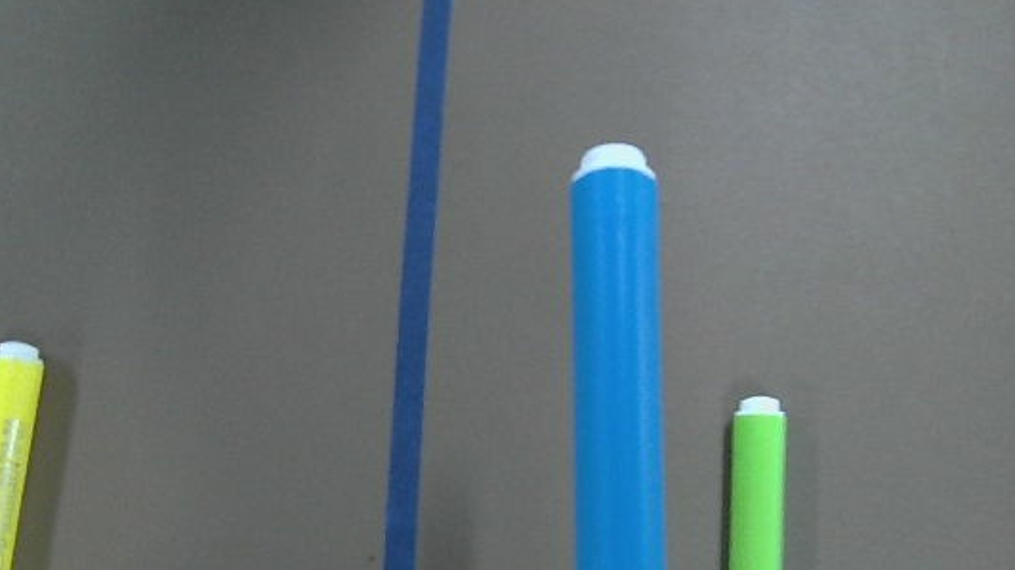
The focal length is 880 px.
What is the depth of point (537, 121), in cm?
30.1
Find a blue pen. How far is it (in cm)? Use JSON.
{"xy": [617, 469], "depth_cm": 14.0}
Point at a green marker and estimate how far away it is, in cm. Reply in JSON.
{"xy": [754, 567], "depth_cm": 26.2}
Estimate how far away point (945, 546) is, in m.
0.273
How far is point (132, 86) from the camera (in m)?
0.309
